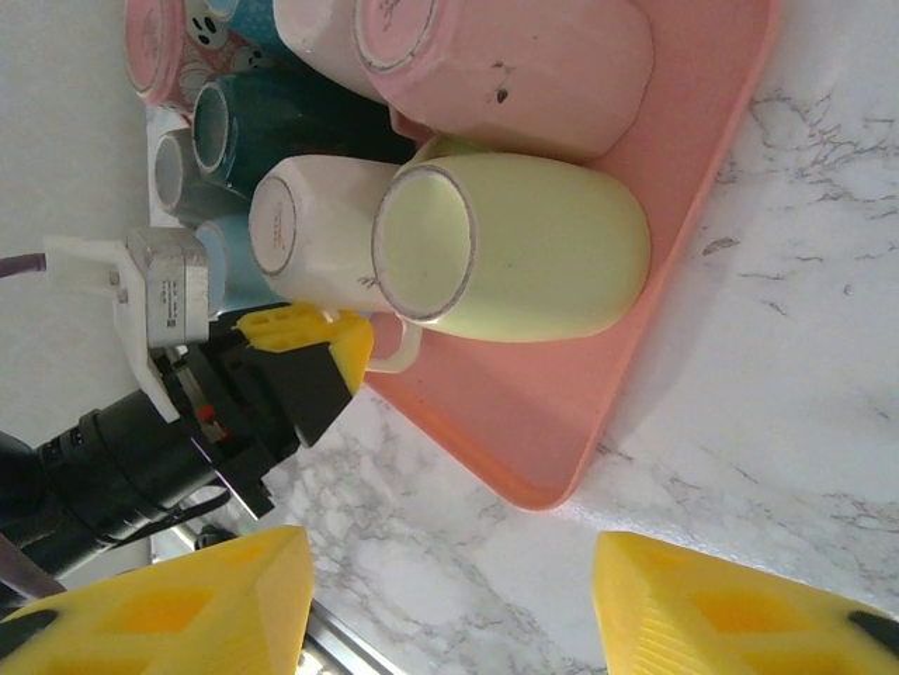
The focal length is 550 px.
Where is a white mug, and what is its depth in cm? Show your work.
Position in the image: (313, 207)
Edges: (319, 306), (325, 156)
Size in pixels = √((325 − 319)² + (306 − 156)²) = 150 px
Real size ≈ 7.0 cm
Distance = focal length × real size ÷ size in pixels = 550 × 7.0 ÷ 150 = 25.7 cm
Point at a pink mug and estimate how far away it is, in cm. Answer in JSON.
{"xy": [544, 78], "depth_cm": 20.5}
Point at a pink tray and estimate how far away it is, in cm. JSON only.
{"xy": [520, 411], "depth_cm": 30.5}
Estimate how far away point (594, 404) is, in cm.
27.3
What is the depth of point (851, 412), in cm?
20.2
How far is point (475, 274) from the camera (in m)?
0.186
